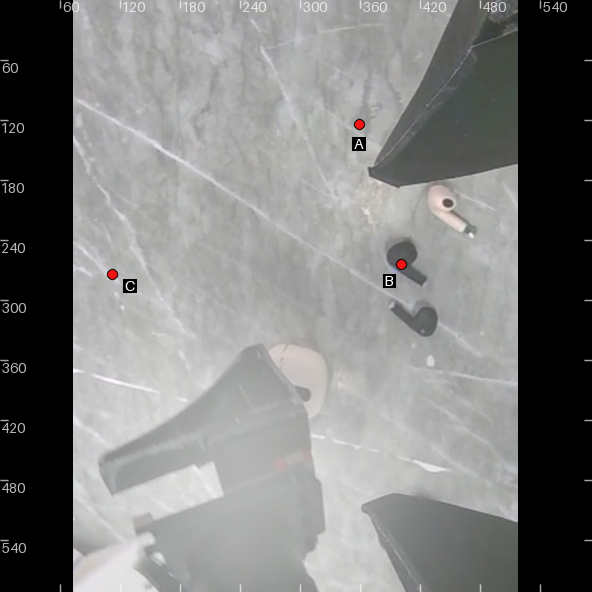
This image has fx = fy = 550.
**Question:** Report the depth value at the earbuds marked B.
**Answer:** 328 millimetres

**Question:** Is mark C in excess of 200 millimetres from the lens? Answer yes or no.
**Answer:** yes

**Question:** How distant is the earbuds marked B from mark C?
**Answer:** 212 millimetres

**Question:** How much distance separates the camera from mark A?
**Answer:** 315 millimetres

